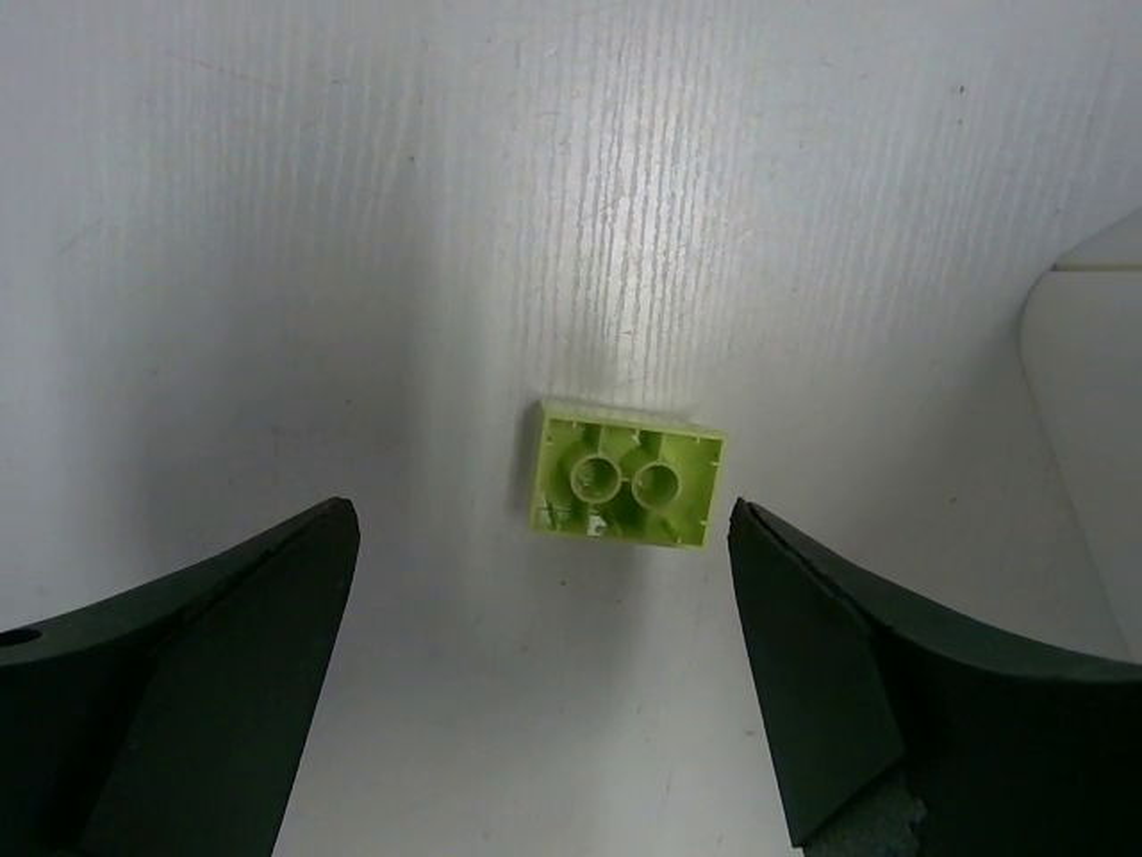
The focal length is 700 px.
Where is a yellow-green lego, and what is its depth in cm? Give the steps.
Location: (620, 474)
Edge pixels: (538, 465), (715, 489)
Span in the image = √((715 − 538)² + (489 − 465)²) = 179 px
True span ≈ 4.6 cm
Distance = focal length × true span / span in the image = 700 × 4.6 / 179 = 18.0 cm
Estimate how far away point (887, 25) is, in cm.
18.0
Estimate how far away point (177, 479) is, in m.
0.187
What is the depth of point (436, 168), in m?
0.177
